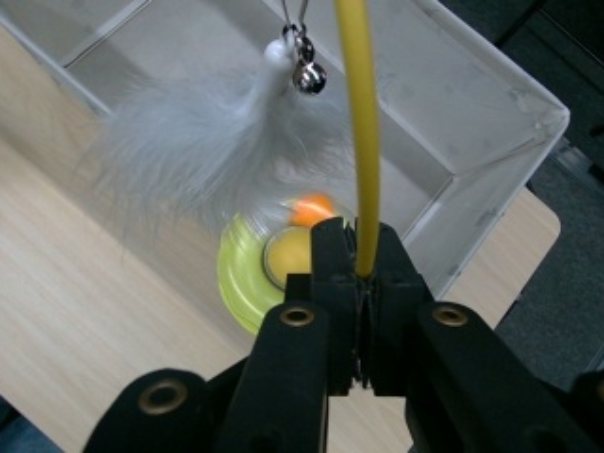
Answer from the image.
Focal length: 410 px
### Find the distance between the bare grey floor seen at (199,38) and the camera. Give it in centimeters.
approximately 52.9 centimeters

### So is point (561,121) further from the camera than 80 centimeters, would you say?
nope

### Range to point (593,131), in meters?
approximately 1.314 meters

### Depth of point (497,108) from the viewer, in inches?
approximately 15.9 inches

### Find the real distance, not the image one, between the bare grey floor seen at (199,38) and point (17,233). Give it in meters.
approximately 0.319 meters

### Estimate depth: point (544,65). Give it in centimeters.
approximately 134.0 centimeters

